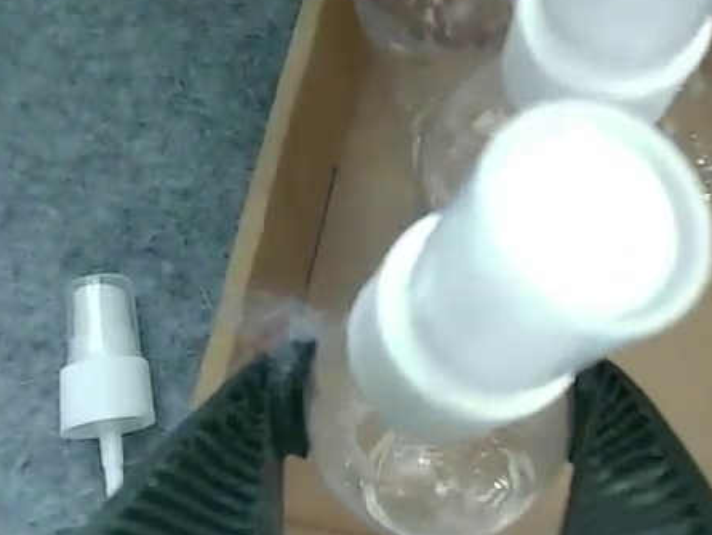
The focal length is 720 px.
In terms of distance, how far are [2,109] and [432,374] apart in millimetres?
217

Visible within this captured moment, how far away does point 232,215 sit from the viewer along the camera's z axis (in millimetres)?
218

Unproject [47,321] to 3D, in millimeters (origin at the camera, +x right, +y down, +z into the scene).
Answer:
(-89, 15, 220)

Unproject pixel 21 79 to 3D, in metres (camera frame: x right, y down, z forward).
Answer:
(-0.108, -0.062, 0.245)

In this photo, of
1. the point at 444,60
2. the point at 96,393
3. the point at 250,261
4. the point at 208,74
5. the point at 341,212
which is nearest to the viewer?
the point at 444,60

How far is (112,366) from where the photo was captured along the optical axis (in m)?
0.192

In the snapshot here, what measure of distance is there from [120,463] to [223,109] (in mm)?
106

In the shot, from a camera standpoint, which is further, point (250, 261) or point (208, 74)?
point (208, 74)

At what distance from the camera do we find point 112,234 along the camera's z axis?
0.734 feet

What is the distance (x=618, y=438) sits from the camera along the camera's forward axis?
0.323 feet

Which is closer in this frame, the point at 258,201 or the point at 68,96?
the point at 258,201

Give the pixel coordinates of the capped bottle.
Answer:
(533, 265)

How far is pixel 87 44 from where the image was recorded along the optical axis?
0.798 feet

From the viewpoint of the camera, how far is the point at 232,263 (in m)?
0.168

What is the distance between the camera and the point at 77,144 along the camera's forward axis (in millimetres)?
234

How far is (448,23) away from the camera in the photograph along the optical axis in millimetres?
124

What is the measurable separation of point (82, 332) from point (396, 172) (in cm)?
9.5

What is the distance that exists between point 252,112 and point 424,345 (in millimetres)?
168
